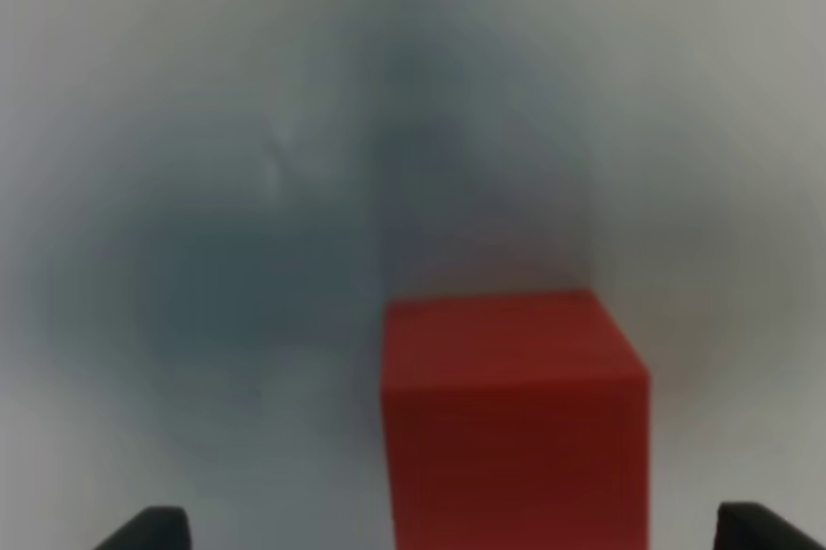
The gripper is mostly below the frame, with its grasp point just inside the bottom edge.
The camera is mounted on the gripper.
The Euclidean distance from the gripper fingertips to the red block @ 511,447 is 14 millimeters.
